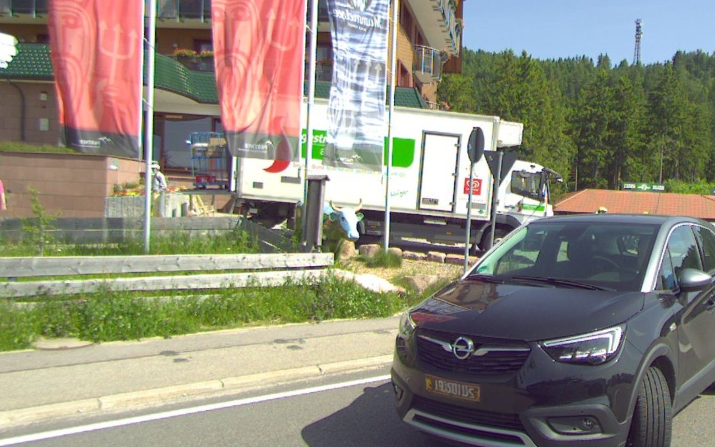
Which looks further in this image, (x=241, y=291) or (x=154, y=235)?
(x=154, y=235)

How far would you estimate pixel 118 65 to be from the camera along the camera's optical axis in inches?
462

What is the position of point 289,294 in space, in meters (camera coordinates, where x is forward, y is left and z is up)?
(9.18, 0.90, -0.94)

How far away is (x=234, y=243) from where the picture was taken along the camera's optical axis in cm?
1059

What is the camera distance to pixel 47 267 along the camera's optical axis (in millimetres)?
8011

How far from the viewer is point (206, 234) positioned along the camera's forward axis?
36.9 feet

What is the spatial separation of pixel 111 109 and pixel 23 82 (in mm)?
16183

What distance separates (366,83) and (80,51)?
489 cm

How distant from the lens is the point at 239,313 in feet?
28.4

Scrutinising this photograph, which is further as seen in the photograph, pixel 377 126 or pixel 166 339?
pixel 377 126

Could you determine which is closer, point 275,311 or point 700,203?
point 275,311

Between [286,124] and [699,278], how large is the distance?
6989mm

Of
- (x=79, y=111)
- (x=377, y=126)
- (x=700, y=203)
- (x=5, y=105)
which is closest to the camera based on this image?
(x=79, y=111)

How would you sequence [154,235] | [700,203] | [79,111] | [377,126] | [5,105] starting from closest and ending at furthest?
[79,111] < [154,235] < [377,126] < [5,105] < [700,203]

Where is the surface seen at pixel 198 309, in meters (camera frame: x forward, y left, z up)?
(8.50, 1.93, -1.03)

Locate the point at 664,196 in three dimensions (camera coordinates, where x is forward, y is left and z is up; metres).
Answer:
(74.62, -37.36, 3.22)

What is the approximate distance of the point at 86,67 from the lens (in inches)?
455

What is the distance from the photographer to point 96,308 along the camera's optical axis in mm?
7956

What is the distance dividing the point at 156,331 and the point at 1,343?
1.45 m

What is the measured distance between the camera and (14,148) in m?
22.1

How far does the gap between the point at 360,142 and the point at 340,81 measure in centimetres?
119

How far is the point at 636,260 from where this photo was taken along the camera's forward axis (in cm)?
410

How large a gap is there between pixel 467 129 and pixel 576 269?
558 centimetres
